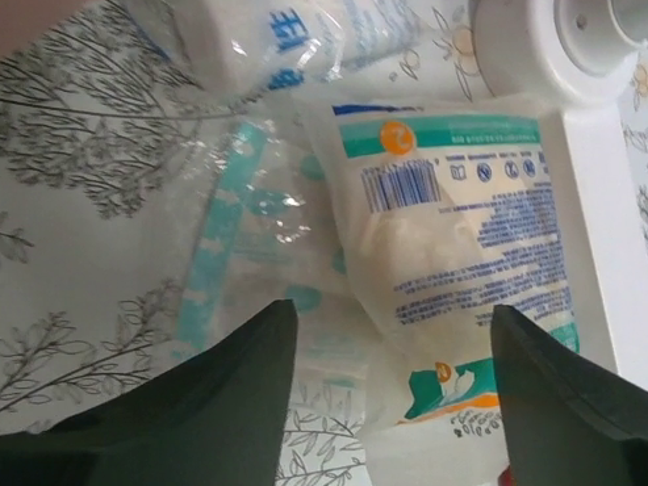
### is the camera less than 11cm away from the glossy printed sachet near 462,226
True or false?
false

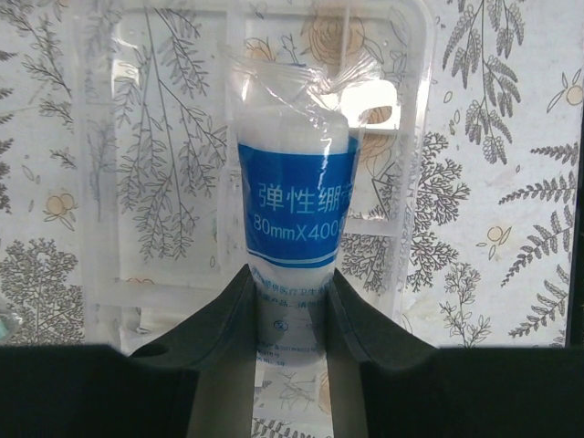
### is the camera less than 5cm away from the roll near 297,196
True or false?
false

